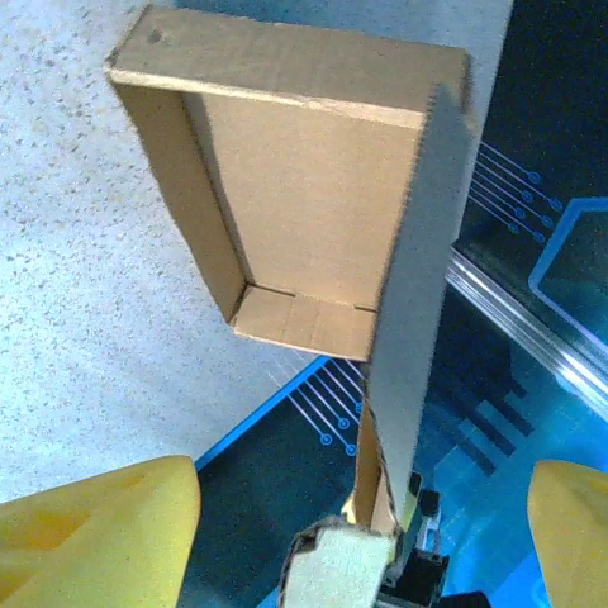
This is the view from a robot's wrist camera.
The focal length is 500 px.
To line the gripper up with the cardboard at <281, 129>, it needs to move 0.05 metres left.
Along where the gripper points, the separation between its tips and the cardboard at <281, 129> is 0.24 metres.
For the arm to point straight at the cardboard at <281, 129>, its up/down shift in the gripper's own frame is 0.03 metres up.
